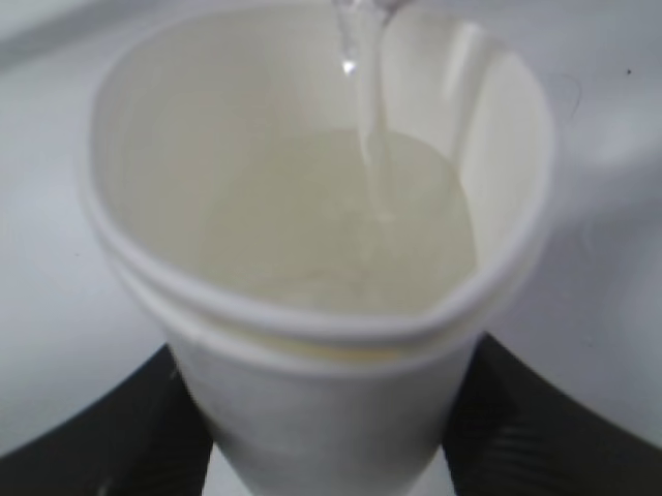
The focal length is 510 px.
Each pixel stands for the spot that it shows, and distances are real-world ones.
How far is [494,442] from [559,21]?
0.805 ft

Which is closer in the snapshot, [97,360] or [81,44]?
[97,360]

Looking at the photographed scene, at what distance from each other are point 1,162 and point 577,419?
13.20 inches

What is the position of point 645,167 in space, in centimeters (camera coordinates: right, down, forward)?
(12.1, -2.4, 19.9)

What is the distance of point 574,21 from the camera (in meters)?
0.257

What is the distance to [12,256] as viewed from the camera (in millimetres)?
257

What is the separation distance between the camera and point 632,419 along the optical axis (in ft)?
0.495

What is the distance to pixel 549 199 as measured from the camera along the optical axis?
19.8 centimetres

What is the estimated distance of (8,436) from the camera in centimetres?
20.2

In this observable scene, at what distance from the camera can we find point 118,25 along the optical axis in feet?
1.192

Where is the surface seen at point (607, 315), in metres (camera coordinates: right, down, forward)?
(0.091, 0.029, 0.171)

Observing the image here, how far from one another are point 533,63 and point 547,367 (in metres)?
0.152

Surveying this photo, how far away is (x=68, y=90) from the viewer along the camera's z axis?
332mm

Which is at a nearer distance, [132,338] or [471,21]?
[132,338]

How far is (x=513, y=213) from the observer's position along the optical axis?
7.61 inches

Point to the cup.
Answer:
(311,342)

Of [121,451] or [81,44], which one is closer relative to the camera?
[121,451]

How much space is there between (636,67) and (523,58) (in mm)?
49
